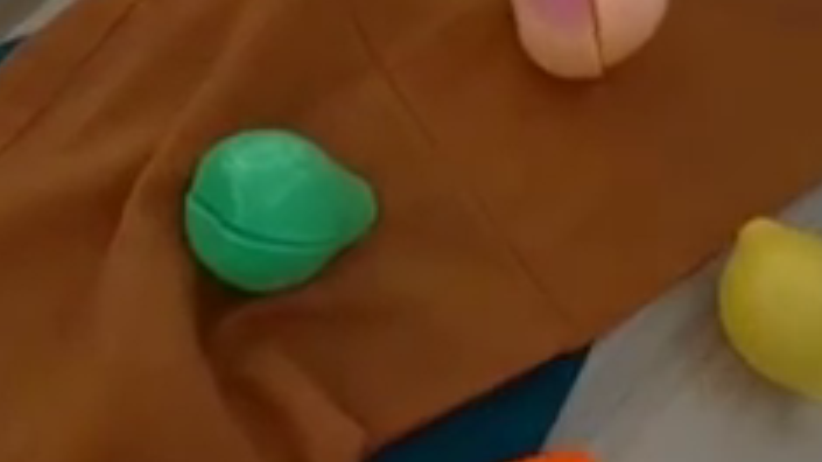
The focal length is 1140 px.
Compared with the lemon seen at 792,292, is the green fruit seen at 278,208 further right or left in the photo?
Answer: left
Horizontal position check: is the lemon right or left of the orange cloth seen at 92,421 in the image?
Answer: right
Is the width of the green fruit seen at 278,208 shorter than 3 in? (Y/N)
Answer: Y
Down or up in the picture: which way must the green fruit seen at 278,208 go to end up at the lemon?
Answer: down
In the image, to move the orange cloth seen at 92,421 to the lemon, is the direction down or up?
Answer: up
